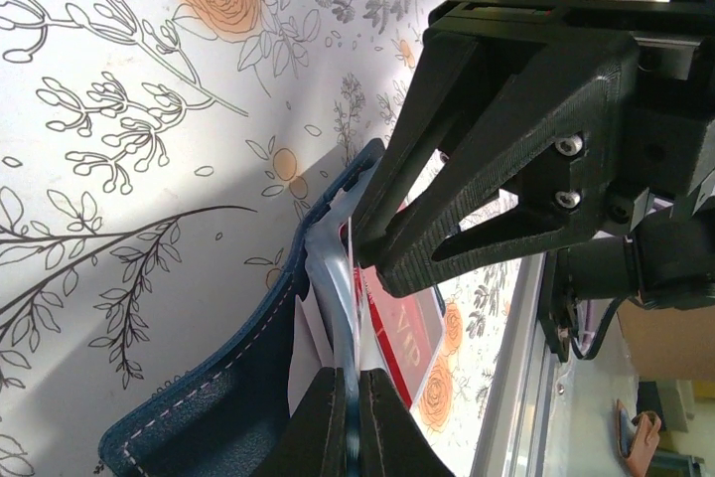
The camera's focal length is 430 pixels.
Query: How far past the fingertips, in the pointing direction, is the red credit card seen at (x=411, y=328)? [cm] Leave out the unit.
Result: 8
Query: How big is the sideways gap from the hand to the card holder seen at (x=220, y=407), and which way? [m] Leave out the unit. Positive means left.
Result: 0.03
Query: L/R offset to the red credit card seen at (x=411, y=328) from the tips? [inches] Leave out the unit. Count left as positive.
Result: -1
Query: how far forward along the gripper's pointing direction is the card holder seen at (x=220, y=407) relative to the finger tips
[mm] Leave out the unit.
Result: 10
